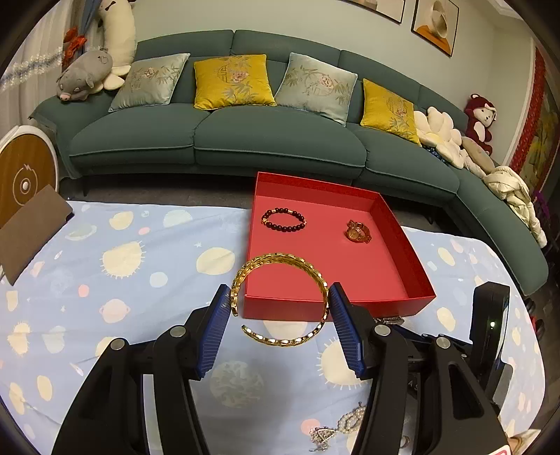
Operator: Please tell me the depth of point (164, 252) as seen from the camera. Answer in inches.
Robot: ~10.3 in.
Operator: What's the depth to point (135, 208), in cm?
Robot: ~30.8 cm.
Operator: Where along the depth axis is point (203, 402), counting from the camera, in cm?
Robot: ~14.8 cm.
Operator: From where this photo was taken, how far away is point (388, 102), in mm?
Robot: ~1024 mm.
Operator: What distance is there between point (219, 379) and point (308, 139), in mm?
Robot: ~820 mm.
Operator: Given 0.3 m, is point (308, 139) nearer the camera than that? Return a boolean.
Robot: False
